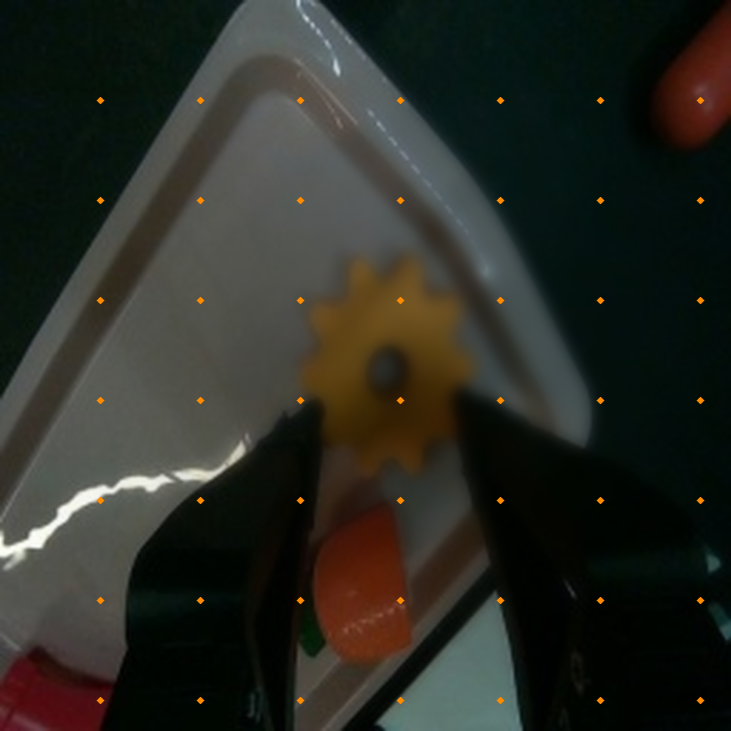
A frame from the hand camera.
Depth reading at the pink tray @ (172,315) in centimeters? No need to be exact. roughly 14 centimetres
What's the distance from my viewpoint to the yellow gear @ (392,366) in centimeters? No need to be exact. roughly 14 centimetres
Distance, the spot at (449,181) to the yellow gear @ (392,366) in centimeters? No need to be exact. roughly 5 centimetres
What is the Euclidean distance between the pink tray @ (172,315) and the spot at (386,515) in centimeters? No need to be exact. roughly 8 centimetres
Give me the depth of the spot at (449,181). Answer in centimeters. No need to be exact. roughly 13 centimetres
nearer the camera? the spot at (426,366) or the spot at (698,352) the spot at (426,366)
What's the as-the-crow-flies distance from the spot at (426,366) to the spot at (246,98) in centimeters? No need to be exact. roughly 8 centimetres
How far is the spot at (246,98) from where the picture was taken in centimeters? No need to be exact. roughly 12 centimetres
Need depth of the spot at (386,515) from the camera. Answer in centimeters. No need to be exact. roughly 15 centimetres
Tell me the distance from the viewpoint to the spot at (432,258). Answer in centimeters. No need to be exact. roughly 14 centimetres
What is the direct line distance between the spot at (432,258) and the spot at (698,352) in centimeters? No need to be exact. roughly 10 centimetres
